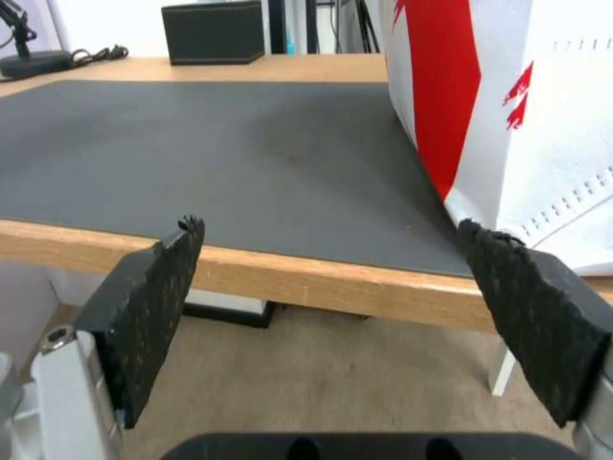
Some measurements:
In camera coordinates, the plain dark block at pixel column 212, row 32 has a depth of 69.9 cm.
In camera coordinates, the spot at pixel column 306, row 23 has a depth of 146.1 cm.
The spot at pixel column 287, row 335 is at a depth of 121.4 cm.
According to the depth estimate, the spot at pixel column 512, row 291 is 9.9 cm from the camera.
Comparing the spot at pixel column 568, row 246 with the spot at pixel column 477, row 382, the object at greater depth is the spot at pixel column 477, row 382.
